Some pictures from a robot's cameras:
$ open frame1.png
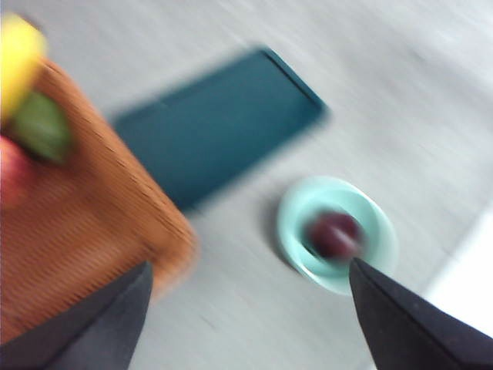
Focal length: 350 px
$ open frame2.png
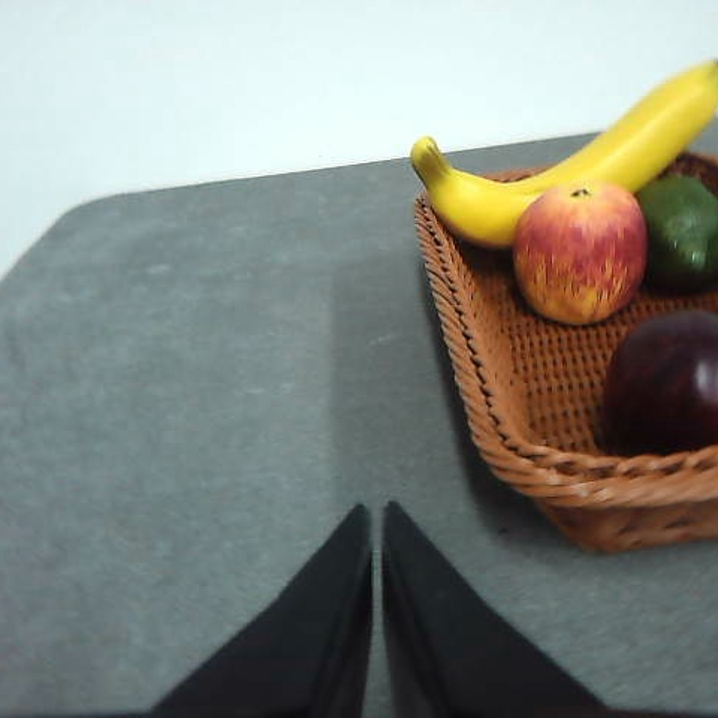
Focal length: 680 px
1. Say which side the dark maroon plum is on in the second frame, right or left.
Right
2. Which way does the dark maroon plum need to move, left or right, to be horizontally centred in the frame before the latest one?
Left
